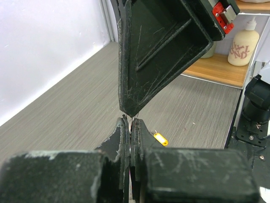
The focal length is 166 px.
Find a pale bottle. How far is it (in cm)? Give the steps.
Position in the image: (244, 44)
Endpoints: (234, 36), (255, 46)
Size in pixels = sqrt((255 - 234)^2 + (46 - 36)^2) = 23 px
Physical size: about 7.9 cm
Depth = focal length * physical size / size in pixels = 166 * 7.9 / 23 = 57.0 cm
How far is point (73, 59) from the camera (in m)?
0.809
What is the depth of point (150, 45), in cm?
11.2
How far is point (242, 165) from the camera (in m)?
0.032
